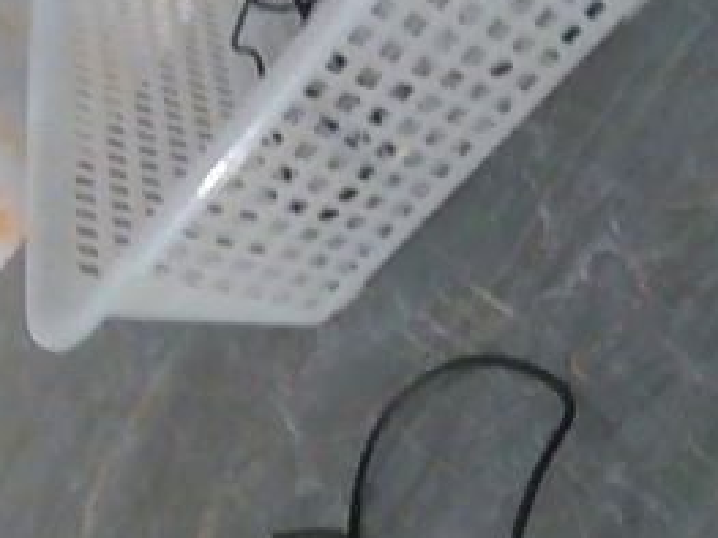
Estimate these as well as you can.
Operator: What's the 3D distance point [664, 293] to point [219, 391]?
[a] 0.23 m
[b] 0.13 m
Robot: a
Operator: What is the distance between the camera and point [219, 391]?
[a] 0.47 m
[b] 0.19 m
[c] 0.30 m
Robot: a
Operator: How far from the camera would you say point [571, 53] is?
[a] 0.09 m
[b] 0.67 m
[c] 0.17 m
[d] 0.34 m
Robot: d
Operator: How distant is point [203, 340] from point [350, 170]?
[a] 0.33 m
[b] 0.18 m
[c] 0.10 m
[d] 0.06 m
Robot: b
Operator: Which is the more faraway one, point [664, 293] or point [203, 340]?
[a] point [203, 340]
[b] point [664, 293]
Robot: a
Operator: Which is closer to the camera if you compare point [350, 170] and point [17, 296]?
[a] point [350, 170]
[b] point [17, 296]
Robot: a
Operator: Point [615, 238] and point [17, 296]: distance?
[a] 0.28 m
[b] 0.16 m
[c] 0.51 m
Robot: c
